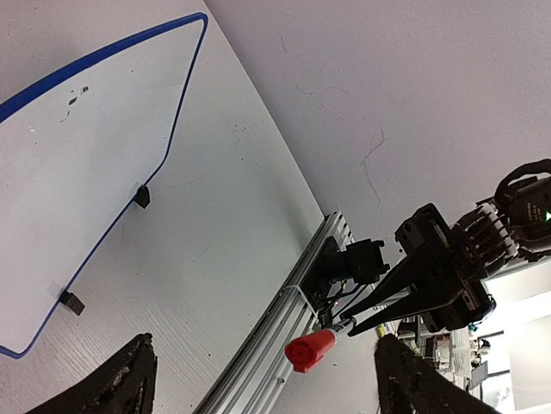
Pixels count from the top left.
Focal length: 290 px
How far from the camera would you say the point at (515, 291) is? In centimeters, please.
337.4 cm

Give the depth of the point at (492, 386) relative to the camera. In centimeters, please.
301.2 cm

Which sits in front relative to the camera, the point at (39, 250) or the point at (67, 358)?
The point at (39, 250)

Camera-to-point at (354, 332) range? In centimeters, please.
19.1 cm

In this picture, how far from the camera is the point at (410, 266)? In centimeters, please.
19.4 cm

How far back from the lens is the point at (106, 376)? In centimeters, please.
6.2 cm

